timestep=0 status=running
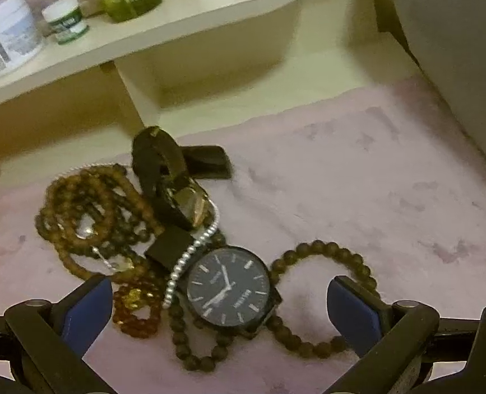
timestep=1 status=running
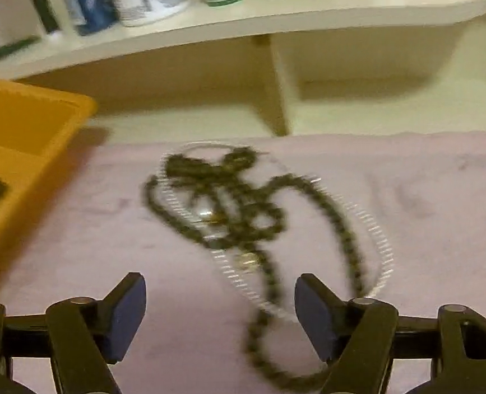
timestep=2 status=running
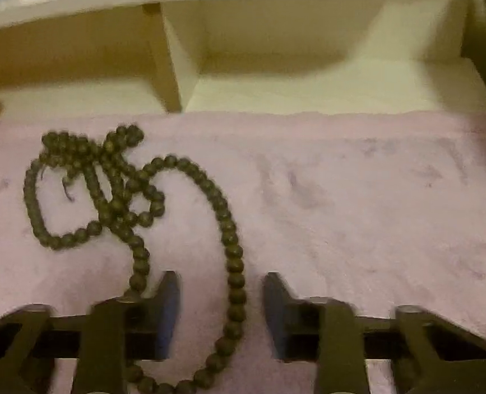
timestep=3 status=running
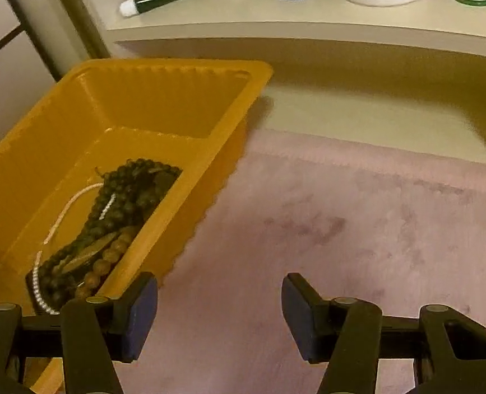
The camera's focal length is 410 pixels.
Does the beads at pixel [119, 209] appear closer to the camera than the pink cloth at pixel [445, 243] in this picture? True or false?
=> false
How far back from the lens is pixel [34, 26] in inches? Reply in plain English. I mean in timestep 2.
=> The camera is 13.7 inches from pixel [34, 26].
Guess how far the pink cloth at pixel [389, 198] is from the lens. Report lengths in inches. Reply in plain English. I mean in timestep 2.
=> About 8.5 inches.
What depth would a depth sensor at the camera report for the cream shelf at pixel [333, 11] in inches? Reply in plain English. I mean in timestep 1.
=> 9.5 inches or so.
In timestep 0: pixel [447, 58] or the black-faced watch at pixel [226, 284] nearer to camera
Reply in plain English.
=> The black-faced watch at pixel [226, 284] is closer.
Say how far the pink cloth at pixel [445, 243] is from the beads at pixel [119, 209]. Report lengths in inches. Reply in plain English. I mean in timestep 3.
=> Just about 8.6 inches.
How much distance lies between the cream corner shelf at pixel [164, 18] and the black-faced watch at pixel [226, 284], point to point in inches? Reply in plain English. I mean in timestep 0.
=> Close to 7.6 inches.
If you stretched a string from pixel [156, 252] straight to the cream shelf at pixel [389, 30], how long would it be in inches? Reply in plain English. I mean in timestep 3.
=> Best guess: 7.4 inches.
